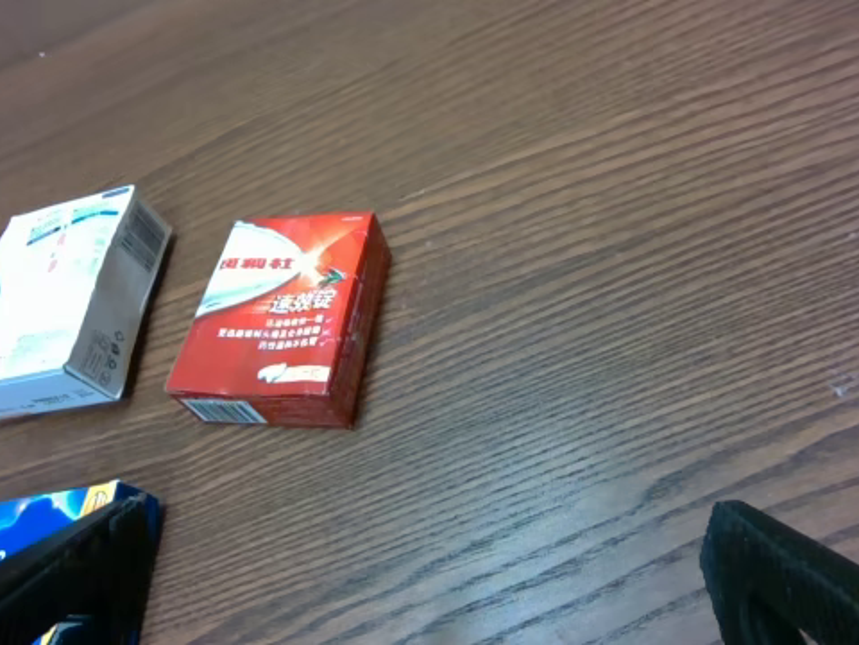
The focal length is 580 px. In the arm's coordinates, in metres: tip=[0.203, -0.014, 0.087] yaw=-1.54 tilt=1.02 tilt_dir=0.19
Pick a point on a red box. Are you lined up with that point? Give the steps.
Red box: at (271, 359)
Where the gripper would land if it went straight down: (503, 607)
Offset right in the picture: about -0.077 m
Offset up in the picture: about 0.083 m
Picture right, in the arm's axes = (cos(yaw), sin(yaw)) = (cos(-1.54), sin(-1.54)) = (0.031, -1.000)
Picture up, in the arm's axes = (-sin(yaw), cos(yaw)) = (1.000, 0.031)
Move = offset right * picture right + offset up * picture up = -0.077 * (0.031, -1.000) + 0.083 * (1.000, 0.031) = (0.081, 0.080) m
New position = tip + move = (0.203, -0.014) + (0.081, 0.080) = (0.284, 0.066) m
Distance to move = sqrt(0.081^2 + 0.080^2) = 0.114 m
Lined up (within 0.02 m)? 0.114 >= 0.02, so no
